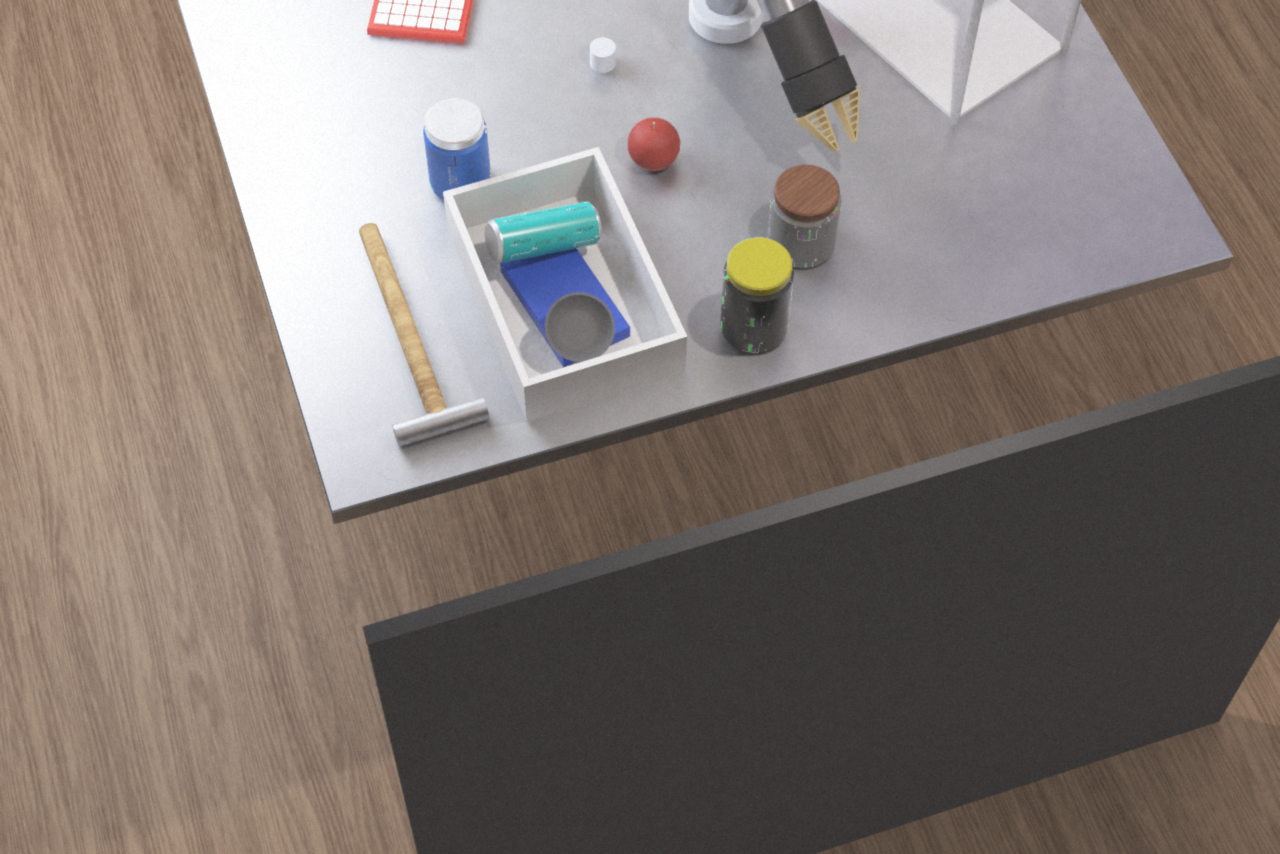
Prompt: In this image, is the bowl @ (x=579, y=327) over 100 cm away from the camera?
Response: Yes.

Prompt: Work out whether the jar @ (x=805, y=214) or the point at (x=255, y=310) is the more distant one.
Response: The point at (x=255, y=310).

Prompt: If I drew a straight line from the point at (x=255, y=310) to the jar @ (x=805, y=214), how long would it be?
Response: ~125 cm.

